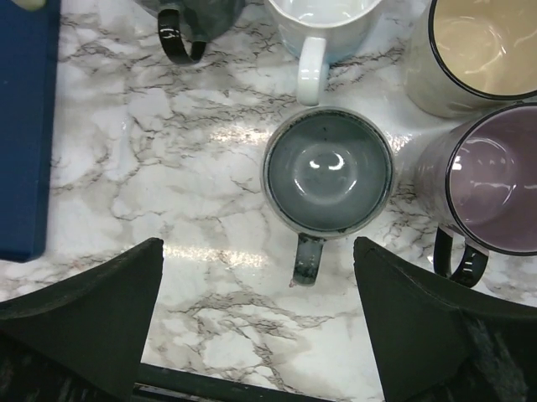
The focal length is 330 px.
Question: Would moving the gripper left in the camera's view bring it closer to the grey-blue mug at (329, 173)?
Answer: no

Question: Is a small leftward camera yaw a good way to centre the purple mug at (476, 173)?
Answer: no

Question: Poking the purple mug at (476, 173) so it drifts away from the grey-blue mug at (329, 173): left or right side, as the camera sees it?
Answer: left

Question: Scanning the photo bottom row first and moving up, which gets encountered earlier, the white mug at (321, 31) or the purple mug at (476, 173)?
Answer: the purple mug

